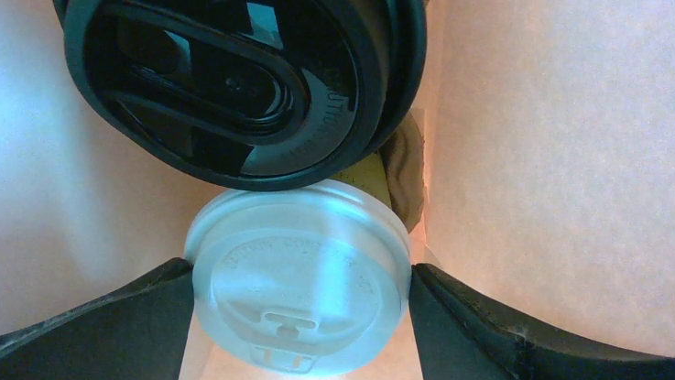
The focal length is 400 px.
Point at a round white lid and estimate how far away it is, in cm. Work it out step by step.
Pixel: (296, 254)
Edge pixels: (194, 290), (411, 269)
Apparent size = √((411 − 194)² + (290 − 269)²) = 218 px
Actual size ≈ 7.1 cm
Distance = focal length × actual size ÷ apparent size = 400 × 7.1 ÷ 218 = 13.0 cm
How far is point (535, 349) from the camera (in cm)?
6.6
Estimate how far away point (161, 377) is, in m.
0.111
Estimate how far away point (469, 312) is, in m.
0.092
